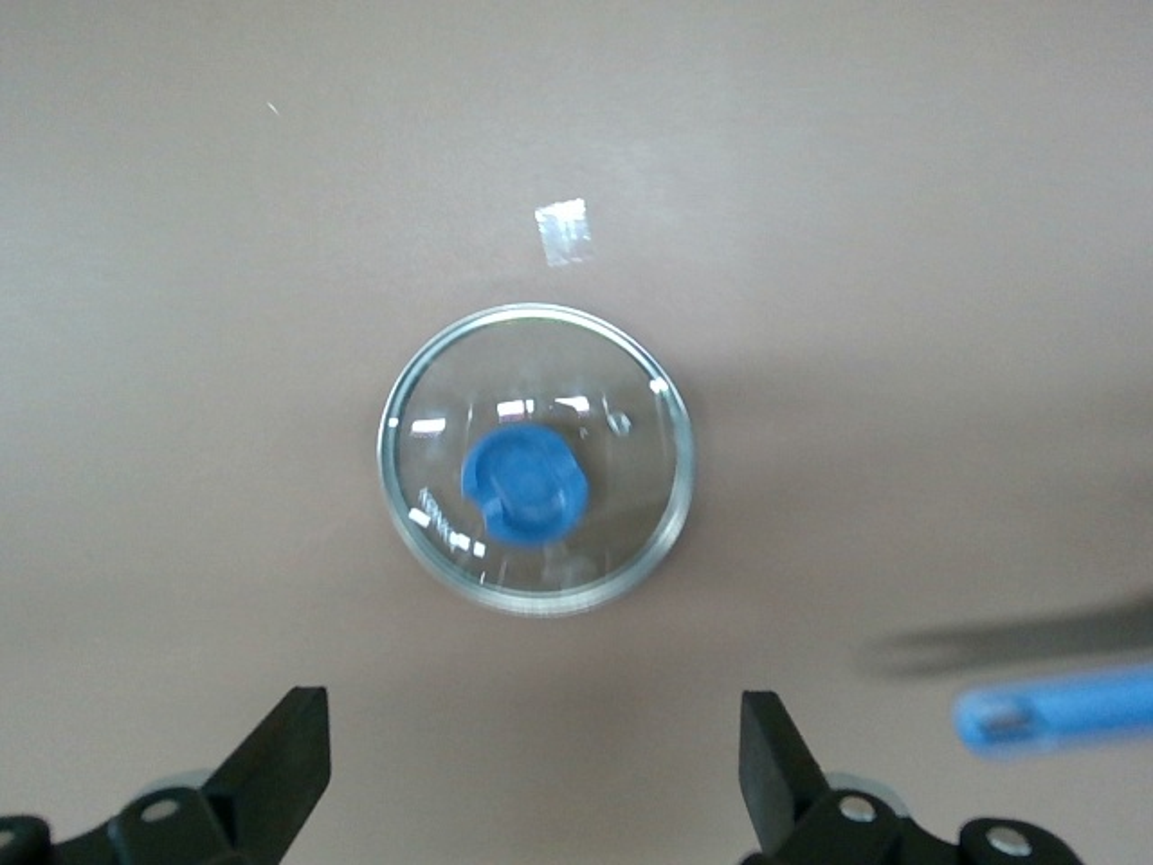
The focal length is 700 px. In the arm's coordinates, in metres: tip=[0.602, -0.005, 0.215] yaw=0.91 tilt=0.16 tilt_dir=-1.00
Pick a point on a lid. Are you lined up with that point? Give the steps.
Lid: pixel (535, 458)
Where the gripper would land: (580, 482)
Offset right in the picture ≈ -0.021 m
Offset up in the picture ≈ 0.013 m
Picture right, in the arm's axes = (cos(yaw), sin(yaw)) = (cos(0.91), sin(0.91)) = (0.614, 0.790)
Picture up, in the arm's axes = (-sin(yaw), cos(yaw)) = (-0.790, 0.614)
Move = offset right × picture right + offset up × picture up = -0.021 × (0.614, 0.790) + 0.013 × (-0.790, 0.614) = (-0.023, -0.009) m
New position = tip + move = (0.602, -0.005) + (-0.023, -0.009) = (0.579, -0.014) m
Length of the move = √((-0.023)² + (-0.009)²) = 0.025 m
Lined up (within 0.02 m)? 0.025 ≥ 0.02, so no
